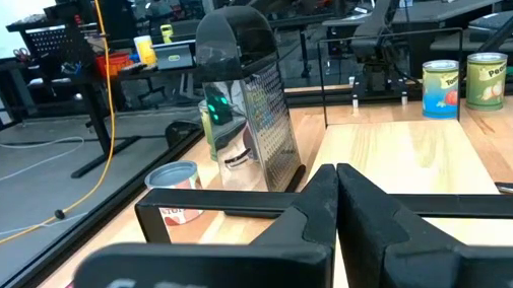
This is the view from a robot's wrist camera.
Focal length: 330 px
real length of the can at (488, 63) (cm): 10.8
